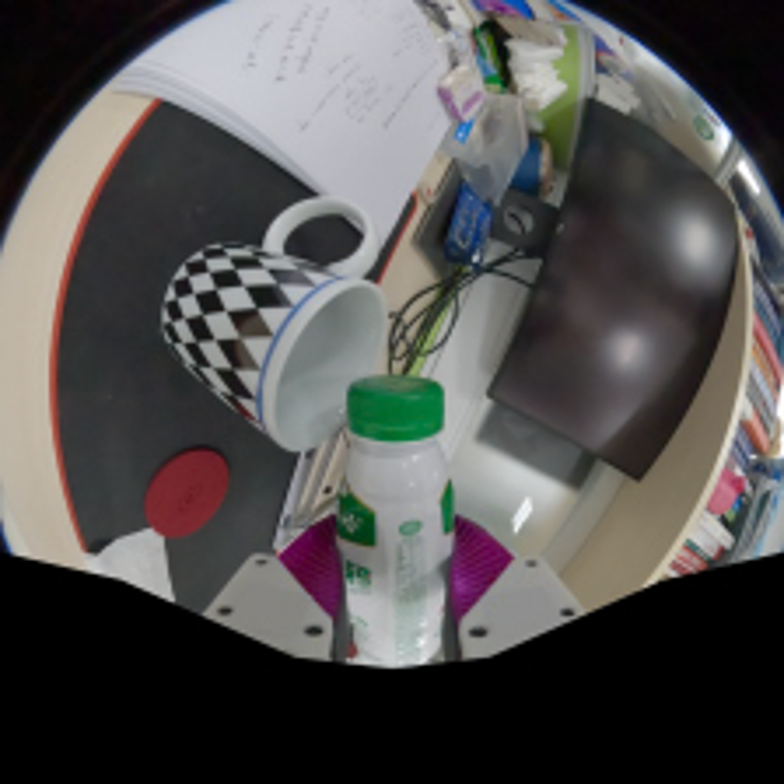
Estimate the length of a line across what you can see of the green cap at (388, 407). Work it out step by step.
True span ≈ 3.1 cm
Edges: (348, 407), (442, 407)
Span in the image = 442 - 348 = 94 px
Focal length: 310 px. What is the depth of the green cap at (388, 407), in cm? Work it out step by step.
Distance from the camera = focal length * true span / span in the image = 310 * 3.1 / 94 = 10.2 cm
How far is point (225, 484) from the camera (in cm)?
21.9
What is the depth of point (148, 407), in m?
0.132
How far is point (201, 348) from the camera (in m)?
0.102
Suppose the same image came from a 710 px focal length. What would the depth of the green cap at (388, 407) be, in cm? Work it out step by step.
Distance from the camera = focal length * true span / span in the image = 710 * 3.1 / 94 = 23.4 cm
